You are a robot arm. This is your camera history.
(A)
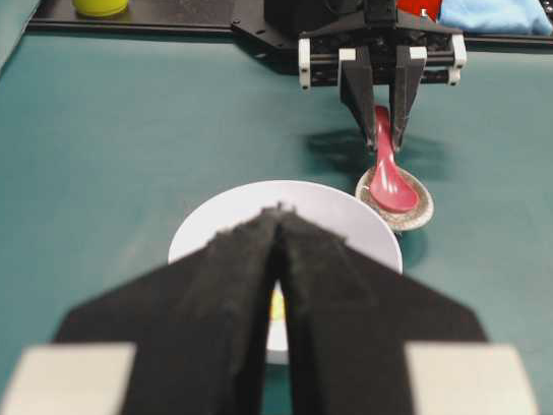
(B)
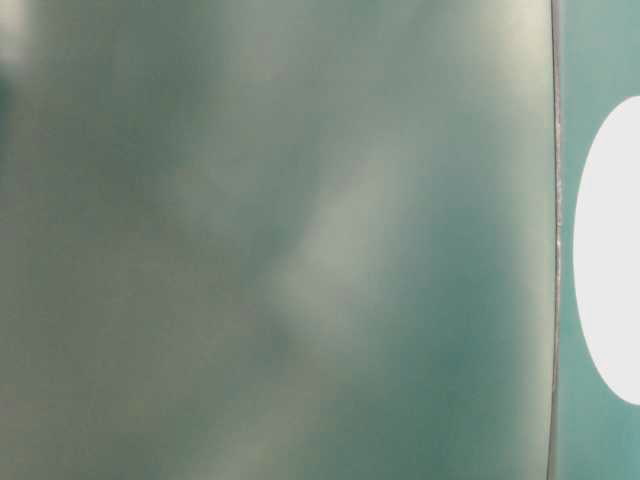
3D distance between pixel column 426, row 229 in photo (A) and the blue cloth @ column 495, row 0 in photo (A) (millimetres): 436
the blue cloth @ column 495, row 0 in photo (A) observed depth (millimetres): 822
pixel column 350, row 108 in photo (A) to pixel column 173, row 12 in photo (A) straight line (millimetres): 393
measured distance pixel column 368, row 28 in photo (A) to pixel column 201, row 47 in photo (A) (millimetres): 292
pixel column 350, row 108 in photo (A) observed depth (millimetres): 523
